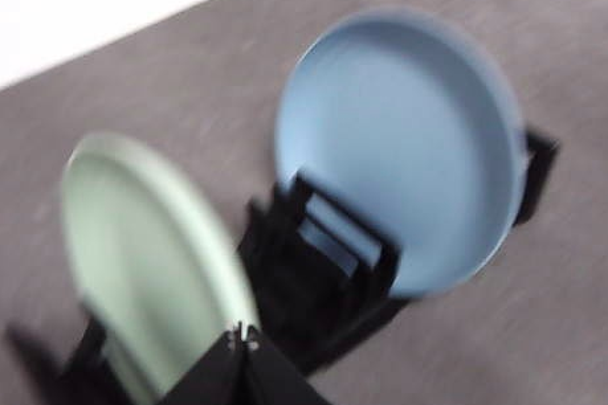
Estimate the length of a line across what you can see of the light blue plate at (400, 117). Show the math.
Actual size ≈ 18.9 cm
Edge pixels: (311, 48), (503, 237)
Size in pixels = sqrt((503 - 311)^2 + (237 - 48)^2) = 269 px
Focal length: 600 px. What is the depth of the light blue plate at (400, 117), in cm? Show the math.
Depth = focal length * actual size / size in pixels = 600 * 18.9 / 269 = 42.2 cm
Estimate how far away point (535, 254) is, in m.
0.473
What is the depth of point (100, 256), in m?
0.416
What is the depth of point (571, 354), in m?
0.416
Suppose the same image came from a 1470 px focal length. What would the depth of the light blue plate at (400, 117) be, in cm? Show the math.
Depth = focal length * actual size / size in pixels = 1470 * 18.9 / 269 = 103.3 cm
